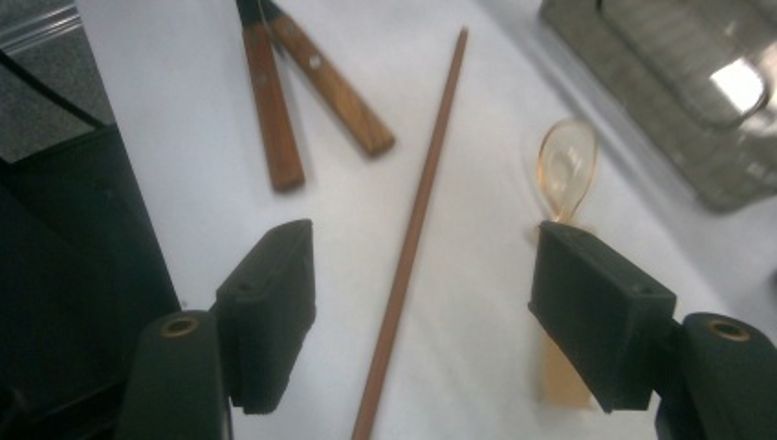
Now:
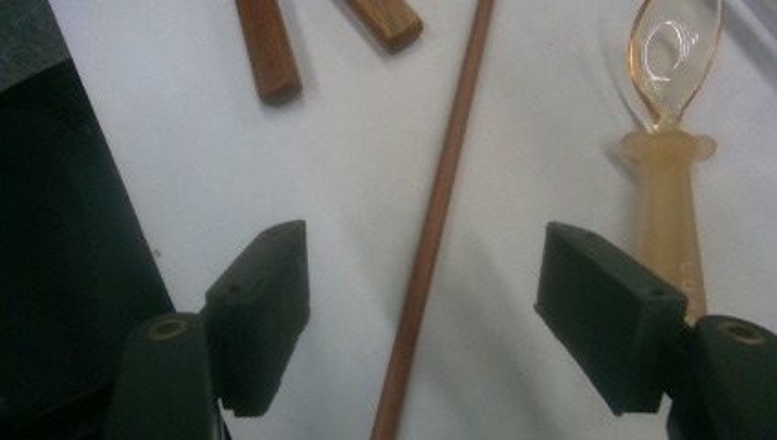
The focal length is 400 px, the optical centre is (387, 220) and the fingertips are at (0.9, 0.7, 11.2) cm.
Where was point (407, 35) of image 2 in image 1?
[384, 147]
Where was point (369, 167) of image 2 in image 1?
[353, 242]
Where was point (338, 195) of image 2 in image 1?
[329, 262]
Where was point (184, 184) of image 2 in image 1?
[209, 250]
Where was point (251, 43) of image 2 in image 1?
[269, 148]
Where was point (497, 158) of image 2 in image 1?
[447, 238]
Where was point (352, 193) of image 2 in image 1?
[340, 261]
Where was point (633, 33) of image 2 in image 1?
[540, 154]
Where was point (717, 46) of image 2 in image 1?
[594, 166]
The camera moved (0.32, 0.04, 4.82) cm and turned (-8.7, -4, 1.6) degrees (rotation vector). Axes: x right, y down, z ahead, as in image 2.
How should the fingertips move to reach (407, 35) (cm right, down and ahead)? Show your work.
Match in image 1: (384, 147)
Lens distortion: small
Corrected for the turn = (384, 147) rotated by (8.7, 4, -1.6) degrees = (409, 81)
Parallax in y = 81 − 35 = 46 px
Pixels from centre = 81 − 220 = -139 px
Depth = (focal length × move down − pixels from centre × move ahead) / parallax = (400 × 0.04 − (-139) × 4.82) / 46 = (16 − (-669.98)) / 46 = 685.98 / 46 = 14.9 cm
Right of the camera = (x − centre x) × depth / focal length = (407 − 387) × 14.9 / 400 = 0.7 cm
Down from the camera = (y − centre y) × depth / focal length = (35 − 220) × 14.9 / 400 = -6.9 cm
Offset = (right, down, depth) − fingertips = (0.7, -6.9, 14.9) − (0.9, 0.7, 11.2) = (-0.2, -7.6, 3.7) cm
Is that point where the fingertips would close? no
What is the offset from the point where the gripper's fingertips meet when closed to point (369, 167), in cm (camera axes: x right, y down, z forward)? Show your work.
Match in image 1: (353, 242)
Lens distortion: small
Corrected for the turn = (353, 242) rotated by (8.7, 4, -1.6) degrees = (381, 182)
Parallax in y = 182 − 167 = 15 px
Pixels from centre = 182 − 220 = -38 px
Depth = (focal length × move down − pixels from centre × move ahead) / parallax = (400 × 0.04 − (-38) × 4.82) / 15 = (16 − (-183.16)) / 15 = 199.16 / 15 = 13.3 cm
Right of the camera = (x − centre x) × depth / focal length = (369 − 387) × 13.3 / 400 = -0.6 cm
Down from the camera = (y − centre y) × depth / focal length = (167 − 220) × 13.3 / 400 = -1.8 cm
Offset = (right, down, depth) − fingertips = (-0.6, -1.8, 13.3) − (0.9, 0.7, 11.2) = (-1.5, -2.5, 2.1) cm
Is that point where the fingertips would close? no
